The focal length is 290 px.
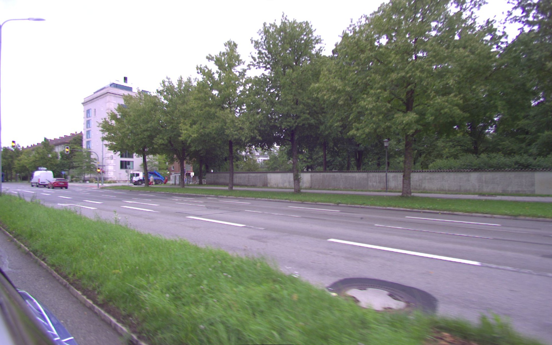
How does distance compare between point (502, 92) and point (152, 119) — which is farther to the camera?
point (152, 119)

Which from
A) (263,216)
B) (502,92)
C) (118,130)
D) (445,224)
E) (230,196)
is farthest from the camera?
(118,130)

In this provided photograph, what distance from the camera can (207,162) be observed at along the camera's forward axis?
47.9 m

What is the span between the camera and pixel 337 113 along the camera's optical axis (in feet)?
65.0

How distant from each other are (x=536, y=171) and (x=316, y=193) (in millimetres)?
16536

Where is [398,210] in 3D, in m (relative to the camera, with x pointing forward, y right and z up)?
(14.18, 6.26, -1.86)

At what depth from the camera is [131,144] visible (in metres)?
30.3

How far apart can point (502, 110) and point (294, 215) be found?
1050 cm

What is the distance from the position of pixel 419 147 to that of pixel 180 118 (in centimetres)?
3325

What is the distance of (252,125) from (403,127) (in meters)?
9.69

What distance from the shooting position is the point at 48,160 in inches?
2653

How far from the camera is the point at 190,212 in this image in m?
12.3

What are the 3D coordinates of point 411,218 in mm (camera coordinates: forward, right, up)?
(10783, 5253, -1710)

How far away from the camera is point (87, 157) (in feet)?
224

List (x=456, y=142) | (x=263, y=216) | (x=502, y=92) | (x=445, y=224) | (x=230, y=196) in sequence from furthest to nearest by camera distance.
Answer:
(x=456, y=142)
(x=230, y=196)
(x=502, y=92)
(x=263, y=216)
(x=445, y=224)

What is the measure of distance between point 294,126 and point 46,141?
243ft

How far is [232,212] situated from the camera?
12438 millimetres

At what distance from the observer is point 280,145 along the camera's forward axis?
2393 centimetres

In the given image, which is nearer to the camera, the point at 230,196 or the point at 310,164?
the point at 230,196

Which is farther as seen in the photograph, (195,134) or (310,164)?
(310,164)

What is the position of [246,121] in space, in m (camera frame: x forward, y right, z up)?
(20.39, -1.81, 3.49)

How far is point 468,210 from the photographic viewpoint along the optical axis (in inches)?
496

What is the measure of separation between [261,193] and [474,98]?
1572 centimetres
